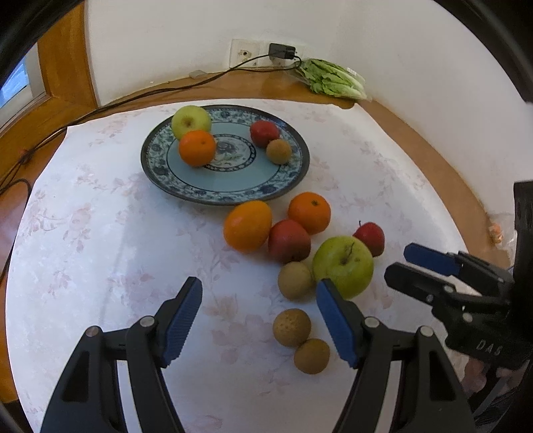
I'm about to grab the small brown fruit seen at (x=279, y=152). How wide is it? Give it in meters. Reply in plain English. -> The real-world width of the small brown fruit seen at (x=279, y=152) is close to 0.027 m.
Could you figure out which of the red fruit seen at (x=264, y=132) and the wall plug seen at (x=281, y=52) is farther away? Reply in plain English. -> Of the pair the red fruit seen at (x=264, y=132) and the wall plug seen at (x=281, y=52), the one farther out is the wall plug.
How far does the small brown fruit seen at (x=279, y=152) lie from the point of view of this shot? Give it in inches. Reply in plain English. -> From where the picture was taken, the small brown fruit seen at (x=279, y=152) is about 7.5 in away.
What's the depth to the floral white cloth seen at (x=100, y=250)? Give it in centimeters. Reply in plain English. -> From the lens, the floral white cloth seen at (x=100, y=250) is about 13.1 cm away.
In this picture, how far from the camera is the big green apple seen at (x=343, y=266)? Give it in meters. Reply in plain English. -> The big green apple seen at (x=343, y=266) lies at roughly 0.115 m from the camera.
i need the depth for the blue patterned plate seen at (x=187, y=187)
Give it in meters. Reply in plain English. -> From the lens, the blue patterned plate seen at (x=187, y=187) is about 0.169 m away.
